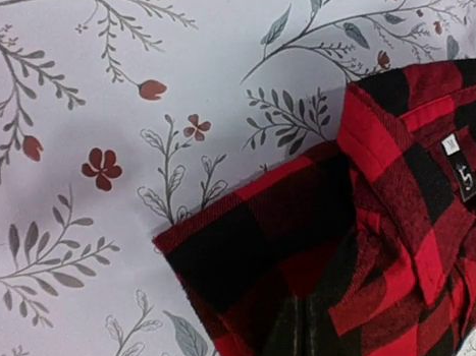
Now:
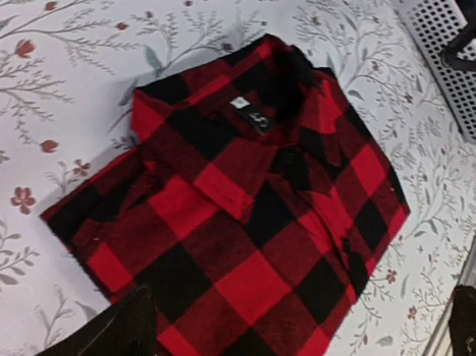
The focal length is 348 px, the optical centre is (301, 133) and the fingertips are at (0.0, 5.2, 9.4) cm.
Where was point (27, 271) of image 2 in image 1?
[98, 270]
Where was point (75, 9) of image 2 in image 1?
out of view
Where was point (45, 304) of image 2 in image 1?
[121, 314]
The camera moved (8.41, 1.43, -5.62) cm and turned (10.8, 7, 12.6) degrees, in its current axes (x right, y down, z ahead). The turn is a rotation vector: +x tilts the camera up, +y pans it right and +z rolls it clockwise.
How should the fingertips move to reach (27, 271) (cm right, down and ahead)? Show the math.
Same point in image 1: (98, 270)
Lens distortion: too large to triangulate
Estimated depth ≈ 15.4 cm
Right of the camera ≈ -16.7 cm
Down from the camera ≈ 8.3 cm
Offset = (right, down, depth) − fingertips = (-16.7, 8.3, 15.4) − (0.0, 5.2, 9.4) = (-16.7, 3.1, 6.0) cm
Is that point where the fingertips would close? no
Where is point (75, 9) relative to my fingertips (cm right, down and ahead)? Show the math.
Same point in image 1: out of view, so can't triangulate
Estimated depth ≈ 21.7 cm
Right of the camera ≈ -17.4 cm
Down from the camera ≈ -9.6 cm
Offset = (right, down, depth) − fingertips = (-17.4, -9.6, 21.7) − (0.0, 5.2, 9.4) = (-17.4, -14.8, 12.3) cm
Is that point where the fingertips would close? no
